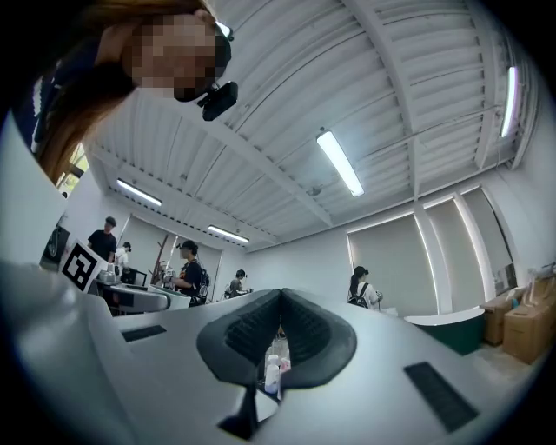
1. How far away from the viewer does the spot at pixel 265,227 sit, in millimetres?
4171mm.
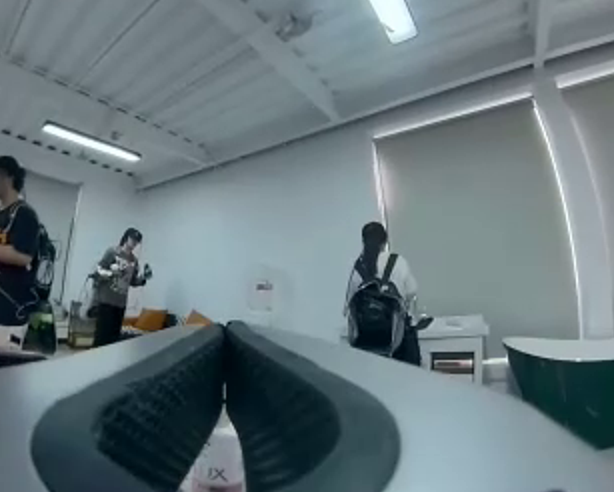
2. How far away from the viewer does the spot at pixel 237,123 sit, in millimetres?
3556mm.
